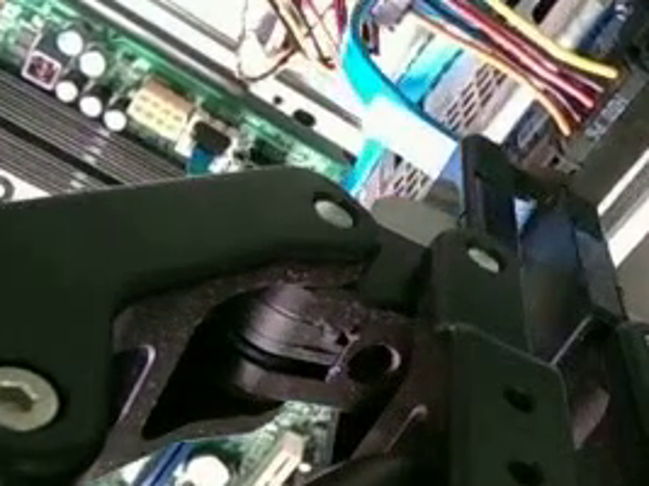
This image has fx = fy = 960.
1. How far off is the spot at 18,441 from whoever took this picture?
Looks like 68 mm.
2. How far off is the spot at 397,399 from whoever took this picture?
Looks like 106 mm.
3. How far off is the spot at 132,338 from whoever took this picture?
Looks like 88 mm.
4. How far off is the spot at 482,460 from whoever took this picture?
Looks like 80 mm.
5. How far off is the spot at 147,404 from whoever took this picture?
Looks like 96 mm.
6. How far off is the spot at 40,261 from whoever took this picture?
Looks like 85 mm.
